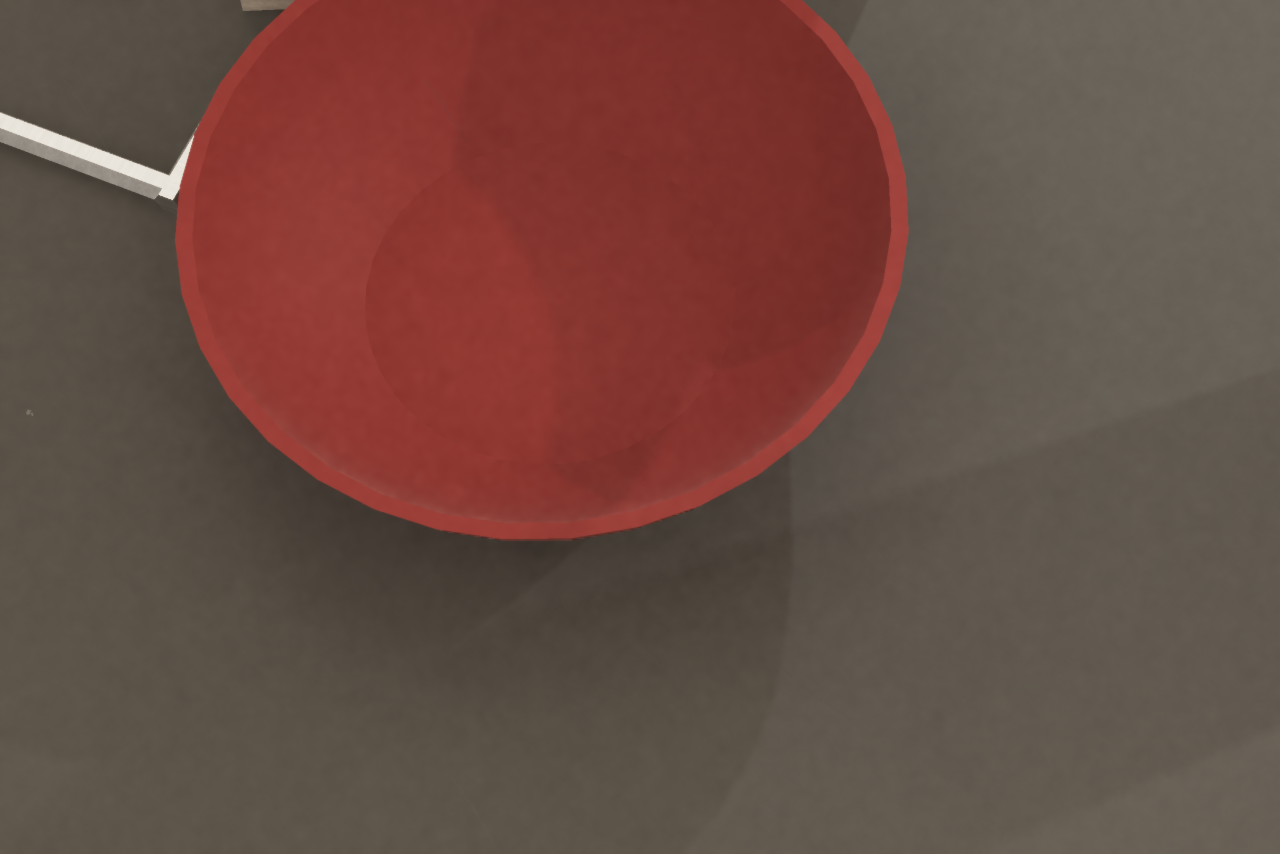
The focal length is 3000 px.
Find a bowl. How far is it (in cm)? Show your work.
Location: (541, 250)
Edge pixels: (179, 270), (902, 270)
Size in the image = 902 − 179 = 723 px
Actual size ≈ 12.6 cm
Distance from the camera = focal length × actual size / size in the image = 3000 × 12.6 / 723 = 52.3 cm
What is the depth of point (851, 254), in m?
0.538
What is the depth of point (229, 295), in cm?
53.3
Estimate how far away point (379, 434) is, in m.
0.538
